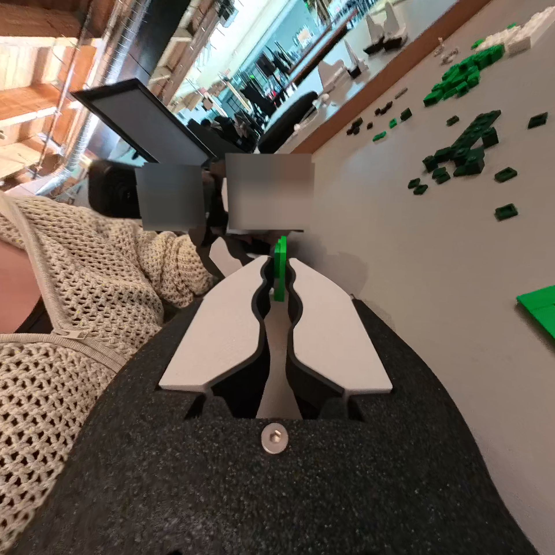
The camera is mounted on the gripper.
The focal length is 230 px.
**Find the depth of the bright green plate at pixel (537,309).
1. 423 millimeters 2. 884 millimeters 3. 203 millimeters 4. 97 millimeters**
4.

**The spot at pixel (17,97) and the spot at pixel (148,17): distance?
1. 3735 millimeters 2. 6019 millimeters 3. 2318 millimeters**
3.

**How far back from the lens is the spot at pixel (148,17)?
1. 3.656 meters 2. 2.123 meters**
1.

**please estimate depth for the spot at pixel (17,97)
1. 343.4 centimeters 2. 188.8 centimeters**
1.

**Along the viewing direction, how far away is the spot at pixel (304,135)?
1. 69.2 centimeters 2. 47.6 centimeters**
2.

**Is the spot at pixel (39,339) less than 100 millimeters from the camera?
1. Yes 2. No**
2.

